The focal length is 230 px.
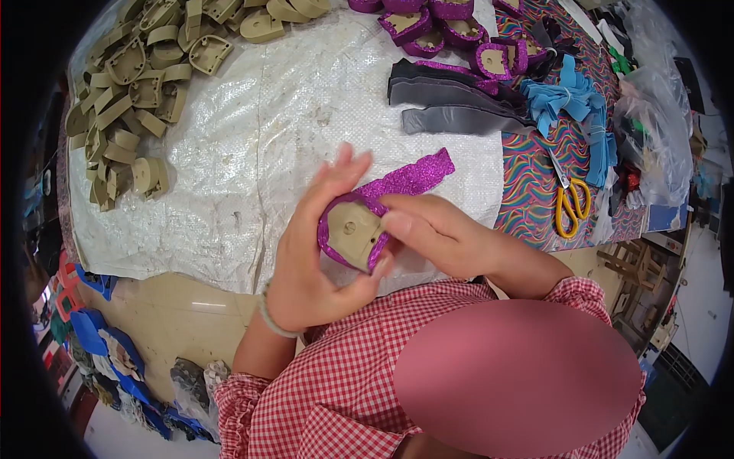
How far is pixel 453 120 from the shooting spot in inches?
9.64

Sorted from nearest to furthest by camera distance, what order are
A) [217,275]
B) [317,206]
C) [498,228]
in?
[317,206] < [217,275] < [498,228]

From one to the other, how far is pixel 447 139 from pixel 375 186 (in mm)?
108

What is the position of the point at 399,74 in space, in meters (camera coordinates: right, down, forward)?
(0.020, -0.178, 0.212)

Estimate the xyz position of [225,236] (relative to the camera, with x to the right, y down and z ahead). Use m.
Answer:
(-0.206, 0.000, 0.260)

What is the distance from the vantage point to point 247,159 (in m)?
0.235

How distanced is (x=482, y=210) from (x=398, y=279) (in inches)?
5.36

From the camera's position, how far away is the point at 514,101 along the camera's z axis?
227mm

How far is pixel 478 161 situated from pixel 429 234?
166mm

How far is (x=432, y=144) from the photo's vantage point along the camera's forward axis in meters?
0.264

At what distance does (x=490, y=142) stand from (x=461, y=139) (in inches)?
1.73

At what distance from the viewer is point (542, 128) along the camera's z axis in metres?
0.262

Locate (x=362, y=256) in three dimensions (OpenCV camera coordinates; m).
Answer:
(-0.014, 0.014, 0.172)

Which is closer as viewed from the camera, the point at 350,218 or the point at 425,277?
the point at 350,218

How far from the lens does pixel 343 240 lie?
16.2 cm

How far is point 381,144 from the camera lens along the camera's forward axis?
0.841ft

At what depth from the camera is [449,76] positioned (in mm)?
215

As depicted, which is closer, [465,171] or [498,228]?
[465,171]

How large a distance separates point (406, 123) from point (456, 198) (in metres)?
0.108

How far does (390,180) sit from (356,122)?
0.079 metres

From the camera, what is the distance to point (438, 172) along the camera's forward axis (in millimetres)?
269

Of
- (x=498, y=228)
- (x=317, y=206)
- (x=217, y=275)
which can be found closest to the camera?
(x=317, y=206)
